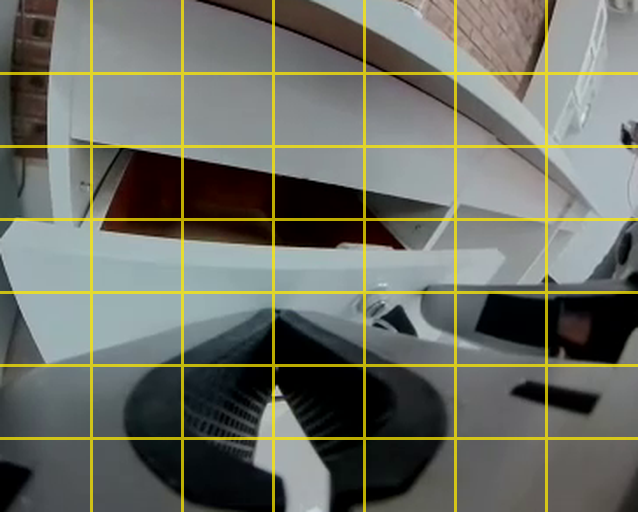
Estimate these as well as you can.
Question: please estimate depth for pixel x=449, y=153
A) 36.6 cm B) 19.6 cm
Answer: B

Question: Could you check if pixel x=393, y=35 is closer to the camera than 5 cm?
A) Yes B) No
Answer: B

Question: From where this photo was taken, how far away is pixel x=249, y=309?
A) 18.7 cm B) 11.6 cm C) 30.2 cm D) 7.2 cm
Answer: B

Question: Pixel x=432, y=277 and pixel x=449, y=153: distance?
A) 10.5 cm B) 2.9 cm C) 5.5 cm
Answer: A

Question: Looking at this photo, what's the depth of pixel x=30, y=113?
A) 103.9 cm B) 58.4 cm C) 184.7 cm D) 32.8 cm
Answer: D

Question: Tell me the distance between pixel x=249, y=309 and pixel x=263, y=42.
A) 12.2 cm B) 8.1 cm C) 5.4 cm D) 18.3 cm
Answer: A

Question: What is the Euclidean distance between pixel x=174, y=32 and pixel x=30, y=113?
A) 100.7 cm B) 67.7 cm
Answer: B

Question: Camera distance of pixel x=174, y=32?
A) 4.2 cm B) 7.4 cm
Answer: B

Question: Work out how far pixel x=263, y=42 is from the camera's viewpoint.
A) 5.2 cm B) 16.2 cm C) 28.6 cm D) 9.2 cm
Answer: D

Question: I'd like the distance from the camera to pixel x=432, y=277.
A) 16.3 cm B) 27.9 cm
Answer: A

